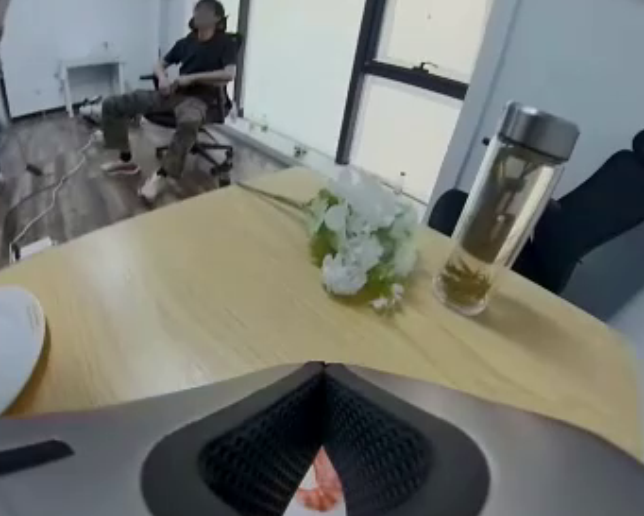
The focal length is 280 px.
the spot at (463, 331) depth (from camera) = 10.3 inches.
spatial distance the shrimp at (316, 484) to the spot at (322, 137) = 102.2 inches.
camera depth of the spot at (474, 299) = 10.7 inches.
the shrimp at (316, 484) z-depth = 5.8 inches.
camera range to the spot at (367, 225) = 9.8 inches.
